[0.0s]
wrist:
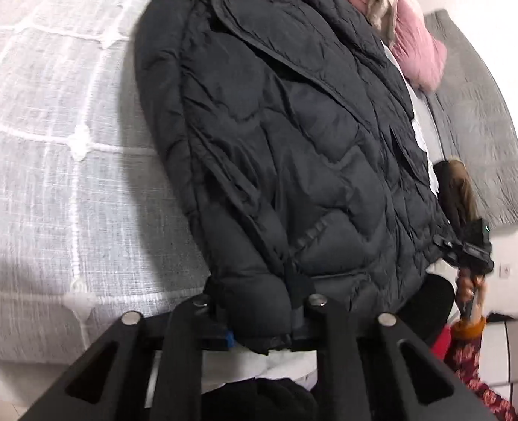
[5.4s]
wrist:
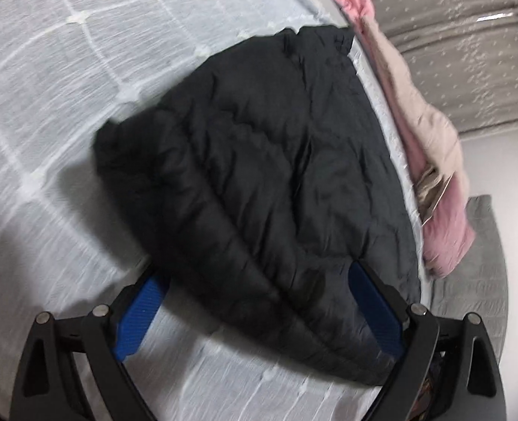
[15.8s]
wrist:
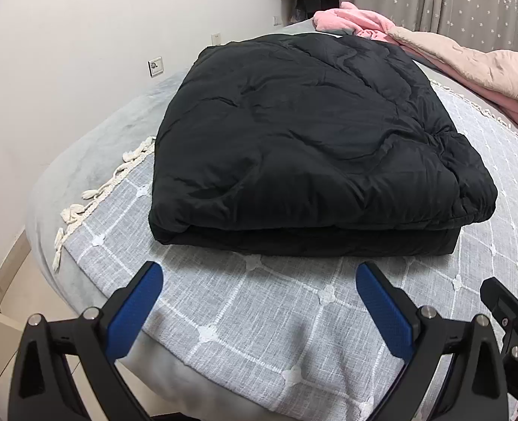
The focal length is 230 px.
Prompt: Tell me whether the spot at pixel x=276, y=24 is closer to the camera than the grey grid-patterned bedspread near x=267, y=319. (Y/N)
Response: N

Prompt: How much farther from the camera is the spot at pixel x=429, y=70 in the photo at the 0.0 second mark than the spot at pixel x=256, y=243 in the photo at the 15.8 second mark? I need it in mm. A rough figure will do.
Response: 537

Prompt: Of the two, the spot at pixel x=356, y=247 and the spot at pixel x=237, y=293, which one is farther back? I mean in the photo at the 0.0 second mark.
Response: spot at pixel x=356, y=247

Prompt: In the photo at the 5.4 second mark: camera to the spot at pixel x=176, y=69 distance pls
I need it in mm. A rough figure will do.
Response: 106

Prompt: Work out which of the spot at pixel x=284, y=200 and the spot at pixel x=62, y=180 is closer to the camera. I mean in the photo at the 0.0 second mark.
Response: spot at pixel x=62, y=180

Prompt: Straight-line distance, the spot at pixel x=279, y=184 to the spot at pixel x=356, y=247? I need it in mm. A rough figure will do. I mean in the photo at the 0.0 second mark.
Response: 71

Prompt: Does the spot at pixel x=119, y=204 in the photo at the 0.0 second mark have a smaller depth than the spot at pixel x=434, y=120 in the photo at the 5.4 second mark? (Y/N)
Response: Y

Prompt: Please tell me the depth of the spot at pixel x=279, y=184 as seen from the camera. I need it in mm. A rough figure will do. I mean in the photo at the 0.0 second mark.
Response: 121

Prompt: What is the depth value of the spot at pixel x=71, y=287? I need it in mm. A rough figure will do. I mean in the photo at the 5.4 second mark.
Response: 63

